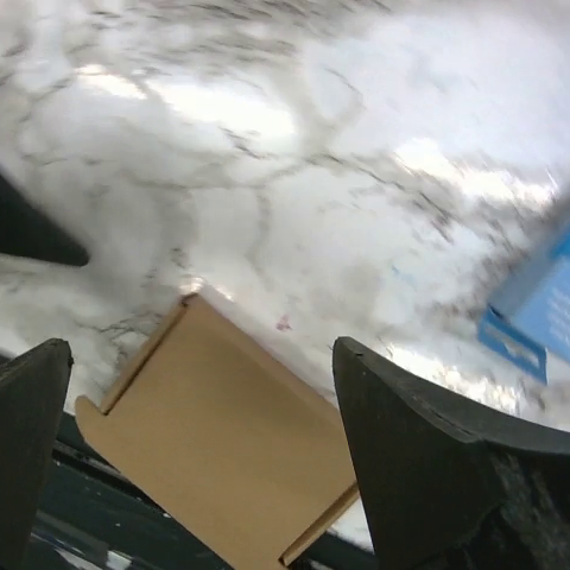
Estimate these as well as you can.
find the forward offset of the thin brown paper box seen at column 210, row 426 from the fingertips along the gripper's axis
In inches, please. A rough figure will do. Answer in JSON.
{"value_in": 1}

